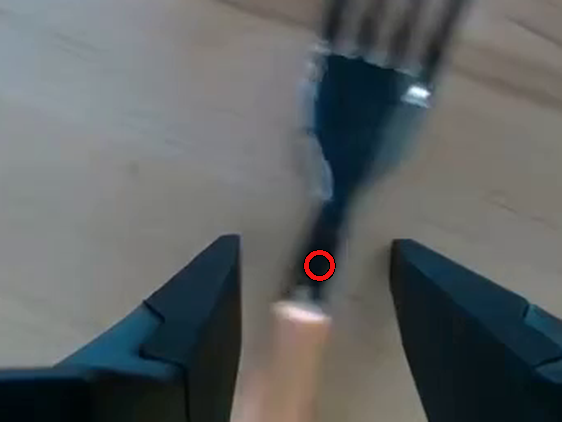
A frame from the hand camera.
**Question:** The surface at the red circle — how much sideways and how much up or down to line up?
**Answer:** 0.2 centimetres to the left, 0.3 centimetres down

